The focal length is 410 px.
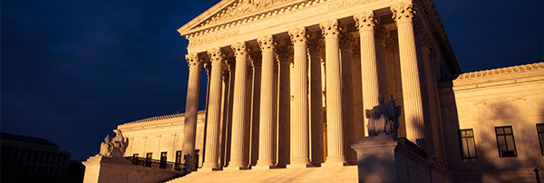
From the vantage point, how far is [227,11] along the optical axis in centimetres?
3788

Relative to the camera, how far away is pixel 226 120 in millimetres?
40281

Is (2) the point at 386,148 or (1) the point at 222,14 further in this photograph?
(1) the point at 222,14

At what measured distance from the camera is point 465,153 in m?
31.8

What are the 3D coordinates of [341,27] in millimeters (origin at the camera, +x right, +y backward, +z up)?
(5439, -31906, 5013)

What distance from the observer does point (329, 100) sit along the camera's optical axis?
3028 cm

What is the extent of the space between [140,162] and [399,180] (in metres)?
25.5

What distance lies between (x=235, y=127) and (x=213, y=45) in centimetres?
851

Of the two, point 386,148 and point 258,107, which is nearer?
point 386,148

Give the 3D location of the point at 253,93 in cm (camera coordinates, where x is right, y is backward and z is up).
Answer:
(-178, -3903, -22)

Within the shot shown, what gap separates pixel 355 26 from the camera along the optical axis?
106ft

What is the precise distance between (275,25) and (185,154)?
1378cm

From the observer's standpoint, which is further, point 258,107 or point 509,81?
point 258,107

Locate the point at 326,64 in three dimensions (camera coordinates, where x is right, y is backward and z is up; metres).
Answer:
(4.21, -31.25, 2.05)

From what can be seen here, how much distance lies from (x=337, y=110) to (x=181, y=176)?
14.2 m

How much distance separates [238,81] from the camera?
35719 mm

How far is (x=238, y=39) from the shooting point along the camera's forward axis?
36.6 metres

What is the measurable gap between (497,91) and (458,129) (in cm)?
412

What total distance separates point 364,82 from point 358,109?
633cm

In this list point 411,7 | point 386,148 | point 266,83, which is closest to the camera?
point 386,148

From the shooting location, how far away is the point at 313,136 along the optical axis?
32.9 metres

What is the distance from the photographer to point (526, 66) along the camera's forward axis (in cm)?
3181

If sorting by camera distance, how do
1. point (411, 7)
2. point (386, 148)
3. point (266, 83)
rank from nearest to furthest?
point (386, 148) < point (411, 7) < point (266, 83)
